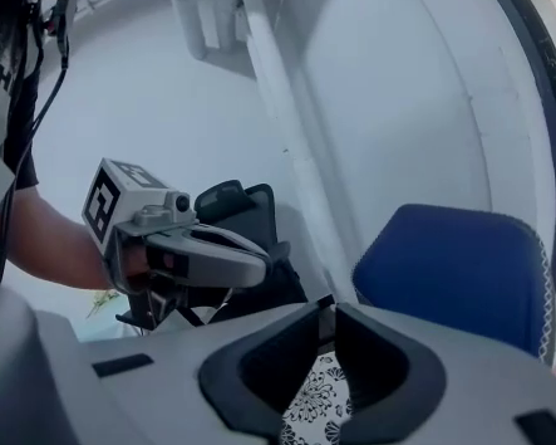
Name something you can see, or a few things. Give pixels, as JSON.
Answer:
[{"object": "patterned fabric", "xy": [311, 425]}]

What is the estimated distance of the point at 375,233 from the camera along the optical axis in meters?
0.781

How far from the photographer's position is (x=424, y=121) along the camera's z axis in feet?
1.081

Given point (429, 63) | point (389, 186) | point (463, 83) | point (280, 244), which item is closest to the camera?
point (463, 83)

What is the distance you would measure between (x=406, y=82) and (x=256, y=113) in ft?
3.345

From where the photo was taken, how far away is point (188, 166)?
115.9 cm

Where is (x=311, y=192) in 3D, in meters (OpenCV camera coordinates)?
(0.133, -0.118, 0.737)

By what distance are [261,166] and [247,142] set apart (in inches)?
7.06

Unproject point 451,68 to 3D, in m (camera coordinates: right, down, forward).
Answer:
(0.323, -0.310, 0.205)

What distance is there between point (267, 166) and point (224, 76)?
0.700m

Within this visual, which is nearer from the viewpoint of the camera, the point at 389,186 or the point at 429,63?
the point at 429,63

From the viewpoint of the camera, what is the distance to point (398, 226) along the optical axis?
34.1 centimetres

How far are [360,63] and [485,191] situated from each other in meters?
0.517

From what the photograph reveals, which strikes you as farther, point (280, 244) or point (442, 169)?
point (280, 244)

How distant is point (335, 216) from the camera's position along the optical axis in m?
0.986

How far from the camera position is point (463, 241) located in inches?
7.26

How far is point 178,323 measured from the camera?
824 millimetres

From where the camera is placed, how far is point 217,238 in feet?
0.683
